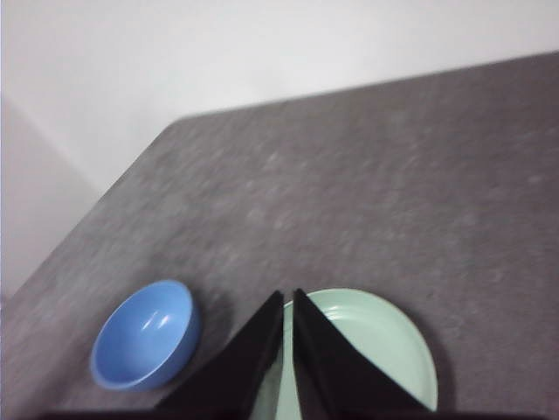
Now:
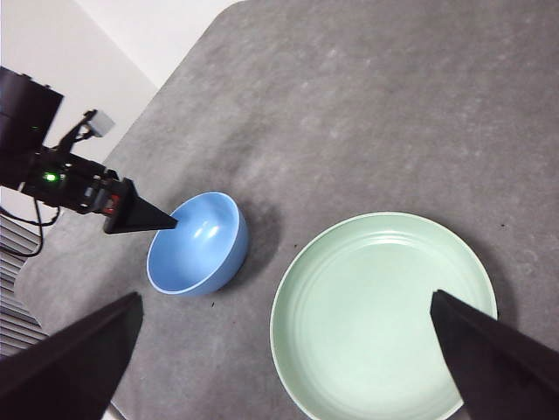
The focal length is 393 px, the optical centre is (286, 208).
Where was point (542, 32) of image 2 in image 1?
[440, 140]
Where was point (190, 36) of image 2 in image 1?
[138, 144]
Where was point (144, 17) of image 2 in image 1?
[93, 126]
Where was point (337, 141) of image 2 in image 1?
[282, 230]
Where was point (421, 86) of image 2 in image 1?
[350, 182]
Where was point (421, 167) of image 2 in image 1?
[357, 249]
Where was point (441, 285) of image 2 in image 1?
[385, 353]
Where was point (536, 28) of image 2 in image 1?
[435, 137]
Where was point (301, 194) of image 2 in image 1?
[251, 280]
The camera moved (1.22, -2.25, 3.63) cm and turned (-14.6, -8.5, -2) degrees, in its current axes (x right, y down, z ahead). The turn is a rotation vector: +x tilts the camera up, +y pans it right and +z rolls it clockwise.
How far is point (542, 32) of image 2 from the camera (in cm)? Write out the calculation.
In image 1: (440, 140)
Lens distortion: small
Corrected for the turn = (440, 140) rotated by (14.6, 8.5, 2) degrees = (534, 27)
Shift in x = 534 - 542 = -8 px, too small to triangulate
Depth by eye ≈ 44.7 cm
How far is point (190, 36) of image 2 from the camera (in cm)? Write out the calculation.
In image 1: (138, 144)
Lens distortion: small
Corrected for the turn = (138, 144) rotated by (14.6, 8.5, 2) degrees = (197, 35)
Shift in x = 197 - 190 = 7 px, too small to triangulate
Depth by eye ≈ 115.4 cm
